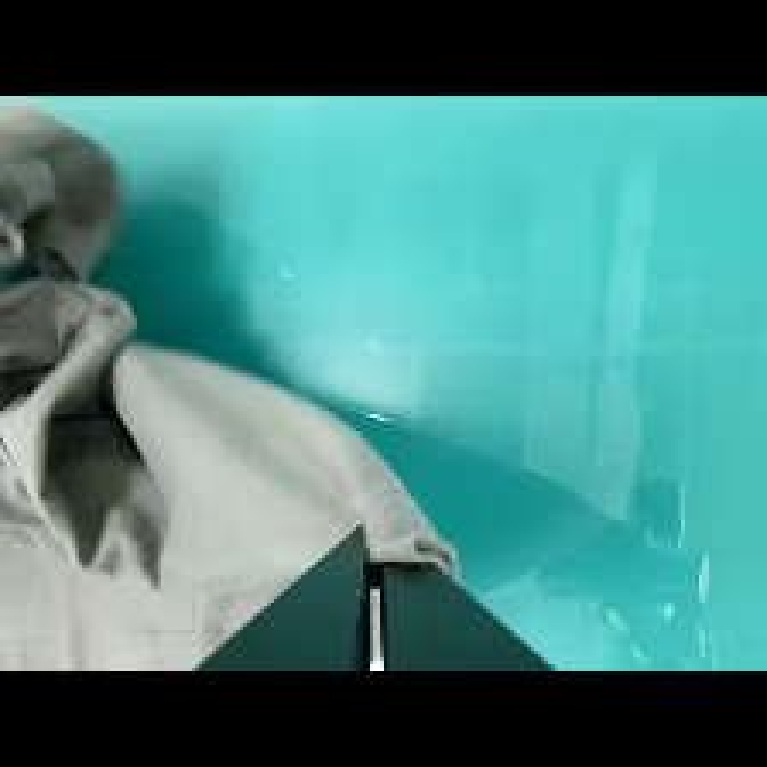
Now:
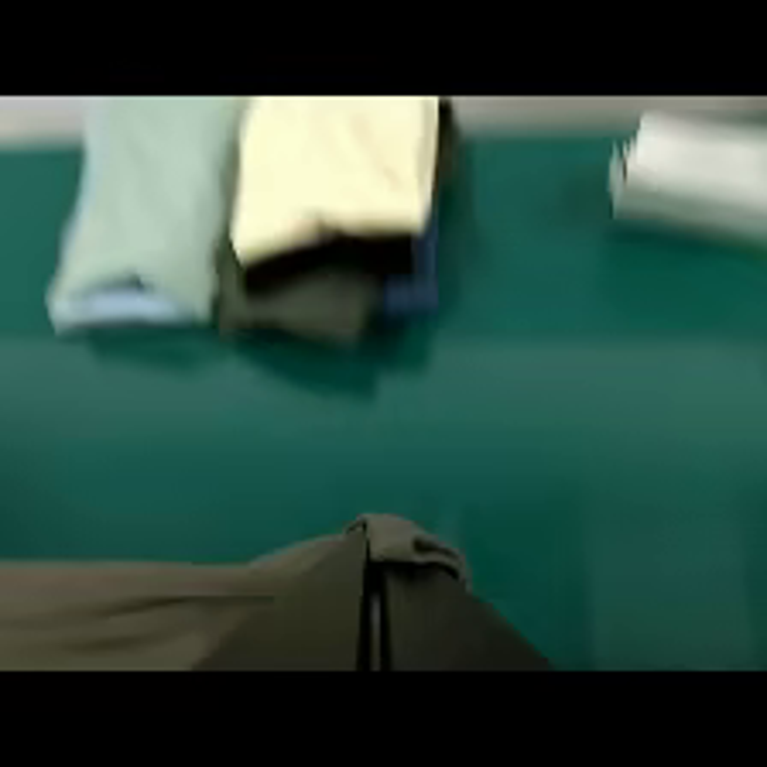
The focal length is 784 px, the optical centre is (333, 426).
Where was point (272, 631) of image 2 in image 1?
on the gripper
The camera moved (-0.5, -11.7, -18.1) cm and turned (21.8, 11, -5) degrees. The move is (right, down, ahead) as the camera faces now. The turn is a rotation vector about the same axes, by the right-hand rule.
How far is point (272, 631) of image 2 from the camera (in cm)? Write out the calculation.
Match in image 1: it moves with the camera, so can't triangulate
Estimated depth ≈ 11.6 cm
